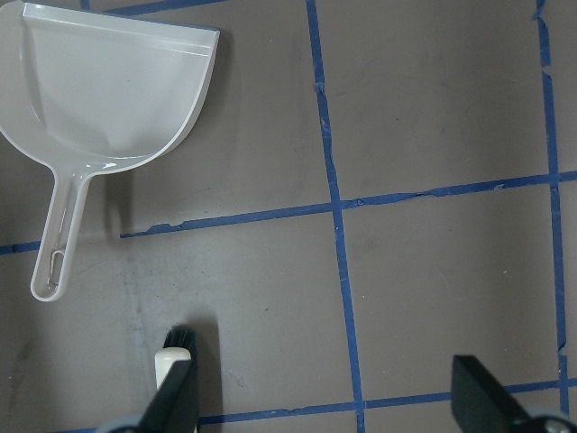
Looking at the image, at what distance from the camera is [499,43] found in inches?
17.33

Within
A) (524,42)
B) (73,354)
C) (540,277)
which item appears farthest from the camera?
(73,354)

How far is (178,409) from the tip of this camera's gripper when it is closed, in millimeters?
59

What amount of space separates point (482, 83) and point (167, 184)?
0.361 meters

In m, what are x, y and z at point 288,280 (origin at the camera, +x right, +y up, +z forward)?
(-0.002, -0.073, 0.482)

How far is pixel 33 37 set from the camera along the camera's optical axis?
45.7 cm

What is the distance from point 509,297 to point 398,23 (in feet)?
1.068

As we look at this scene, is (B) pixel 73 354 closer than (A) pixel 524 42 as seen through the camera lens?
No

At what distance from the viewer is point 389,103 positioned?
45.3cm

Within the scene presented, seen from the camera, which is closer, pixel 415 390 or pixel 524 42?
pixel 524 42

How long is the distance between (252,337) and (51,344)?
0.805ft

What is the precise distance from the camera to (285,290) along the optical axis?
0.483 meters

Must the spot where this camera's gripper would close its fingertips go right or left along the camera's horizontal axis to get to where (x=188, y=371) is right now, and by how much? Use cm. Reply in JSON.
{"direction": "left", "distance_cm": 4.5}

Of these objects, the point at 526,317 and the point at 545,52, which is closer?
the point at 545,52

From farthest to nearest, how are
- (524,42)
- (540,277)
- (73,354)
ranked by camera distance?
(73,354) > (540,277) > (524,42)

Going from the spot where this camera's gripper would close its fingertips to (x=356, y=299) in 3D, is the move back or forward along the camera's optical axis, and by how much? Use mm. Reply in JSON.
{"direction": "forward", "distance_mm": 321}

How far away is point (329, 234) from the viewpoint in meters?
0.473

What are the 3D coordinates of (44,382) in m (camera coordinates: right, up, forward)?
(-0.302, -0.203, 0.512)

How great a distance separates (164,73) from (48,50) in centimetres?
13.2

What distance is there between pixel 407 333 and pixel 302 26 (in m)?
0.361

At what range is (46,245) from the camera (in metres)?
0.407

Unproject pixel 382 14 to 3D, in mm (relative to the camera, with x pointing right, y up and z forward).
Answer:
(97, 213, 442)

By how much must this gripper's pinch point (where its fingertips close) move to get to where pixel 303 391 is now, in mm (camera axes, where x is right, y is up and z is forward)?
(4, -149, 337)

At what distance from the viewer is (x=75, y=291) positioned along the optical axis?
49.6 centimetres

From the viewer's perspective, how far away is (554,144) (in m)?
0.450

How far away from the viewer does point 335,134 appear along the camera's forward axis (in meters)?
0.460

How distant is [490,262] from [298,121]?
10.47 inches
